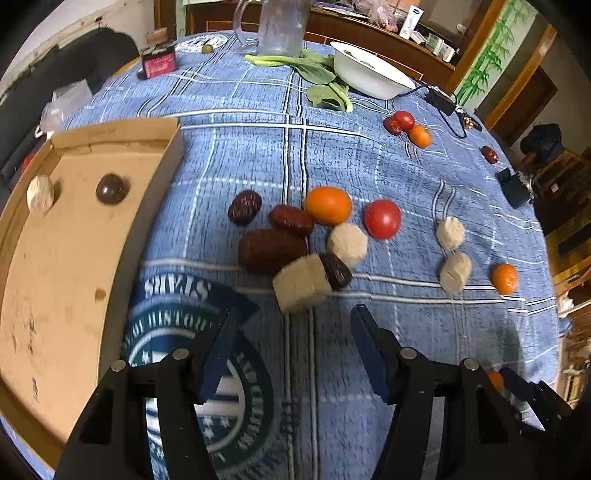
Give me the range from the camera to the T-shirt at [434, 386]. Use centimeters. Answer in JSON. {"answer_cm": null}
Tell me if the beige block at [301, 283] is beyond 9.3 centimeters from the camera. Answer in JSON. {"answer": true}
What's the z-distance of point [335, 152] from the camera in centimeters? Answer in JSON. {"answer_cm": 19.4}
